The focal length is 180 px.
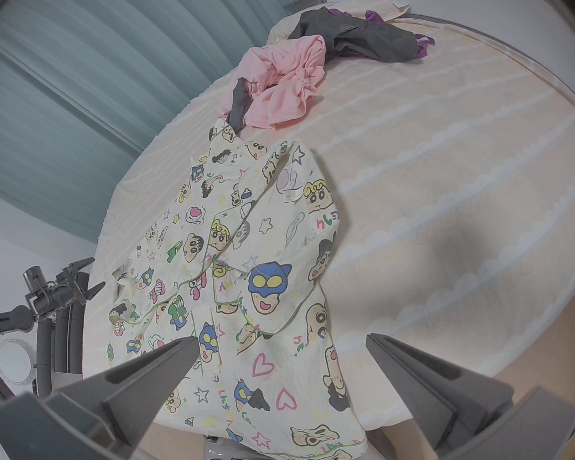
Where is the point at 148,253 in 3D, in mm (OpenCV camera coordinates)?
(-323, 49, 357)

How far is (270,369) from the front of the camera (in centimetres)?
14.5

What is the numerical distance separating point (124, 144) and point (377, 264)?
6.250 ft

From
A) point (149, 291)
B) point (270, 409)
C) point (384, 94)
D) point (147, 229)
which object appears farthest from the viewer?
point (147, 229)

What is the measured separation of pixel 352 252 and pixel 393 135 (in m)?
0.172

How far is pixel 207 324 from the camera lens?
21.1 centimetres

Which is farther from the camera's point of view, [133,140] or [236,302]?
[133,140]

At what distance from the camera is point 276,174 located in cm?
25.8

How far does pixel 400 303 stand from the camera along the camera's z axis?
5.53 inches

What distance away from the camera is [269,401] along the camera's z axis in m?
0.131

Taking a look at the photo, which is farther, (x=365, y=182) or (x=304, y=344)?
(x=365, y=182)

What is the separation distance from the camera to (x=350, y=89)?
11.65 inches

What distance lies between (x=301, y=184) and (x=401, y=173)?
0.395 feet

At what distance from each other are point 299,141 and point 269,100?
17.1 cm

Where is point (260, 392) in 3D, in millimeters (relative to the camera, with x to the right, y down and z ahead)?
(-24, 156, 136)

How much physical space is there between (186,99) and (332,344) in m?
1.678

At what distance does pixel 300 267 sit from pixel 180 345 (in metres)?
0.113

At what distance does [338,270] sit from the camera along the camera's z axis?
0.586ft

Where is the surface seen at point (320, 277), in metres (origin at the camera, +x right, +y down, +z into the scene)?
(0.034, 0.048, 0.183)

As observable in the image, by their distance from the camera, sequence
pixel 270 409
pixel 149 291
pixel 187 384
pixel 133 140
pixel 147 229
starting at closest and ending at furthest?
1. pixel 270 409
2. pixel 187 384
3. pixel 149 291
4. pixel 147 229
5. pixel 133 140

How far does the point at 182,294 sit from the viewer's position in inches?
9.81

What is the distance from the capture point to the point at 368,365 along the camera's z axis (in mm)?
129

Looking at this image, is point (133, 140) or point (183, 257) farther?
point (133, 140)
